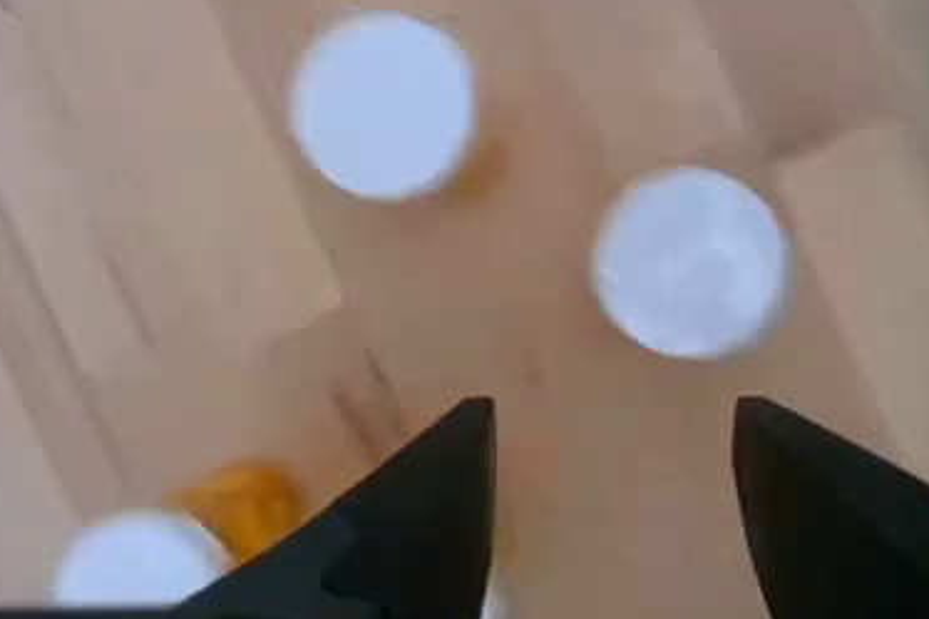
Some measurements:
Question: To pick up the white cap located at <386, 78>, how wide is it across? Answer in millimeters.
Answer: Around 45 mm, I'd say.

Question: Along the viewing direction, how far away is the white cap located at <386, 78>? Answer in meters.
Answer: Estimated at 0.19 m.

